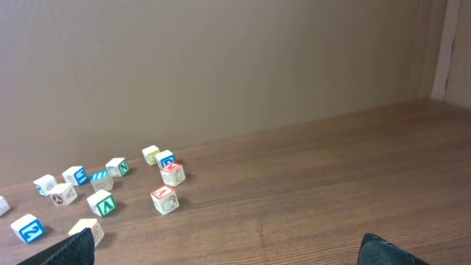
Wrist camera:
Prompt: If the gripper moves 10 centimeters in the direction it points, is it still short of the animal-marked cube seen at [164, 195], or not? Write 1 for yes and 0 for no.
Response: 1

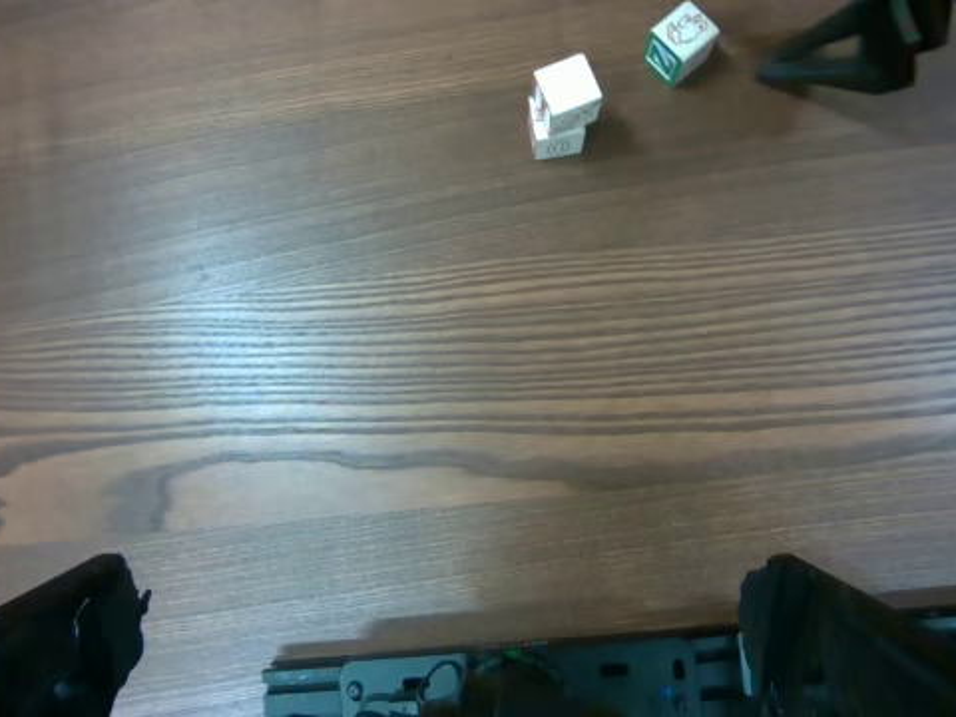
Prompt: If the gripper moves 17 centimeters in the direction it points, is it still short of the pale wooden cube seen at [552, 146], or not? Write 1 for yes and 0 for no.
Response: 1

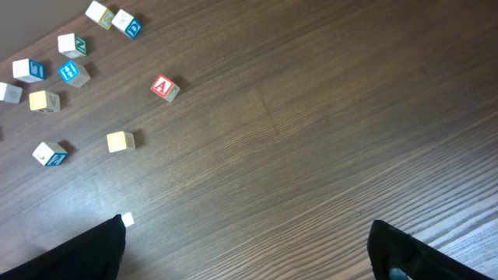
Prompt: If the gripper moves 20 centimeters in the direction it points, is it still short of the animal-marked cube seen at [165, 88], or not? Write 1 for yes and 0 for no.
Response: 1

